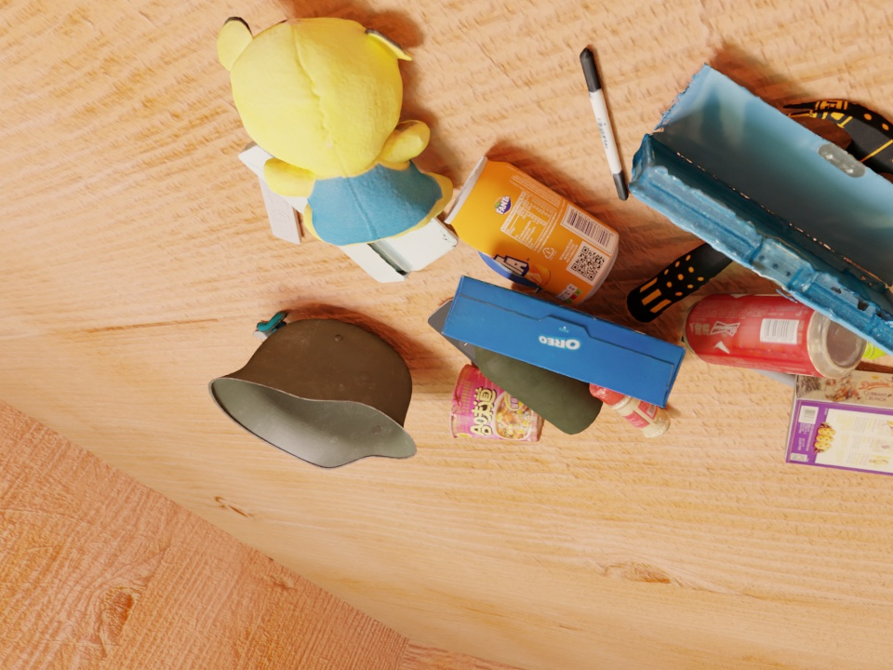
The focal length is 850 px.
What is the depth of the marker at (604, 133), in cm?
67.1
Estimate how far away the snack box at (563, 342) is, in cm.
80.2
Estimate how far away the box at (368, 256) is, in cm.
84.6
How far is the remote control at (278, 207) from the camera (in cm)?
92.5
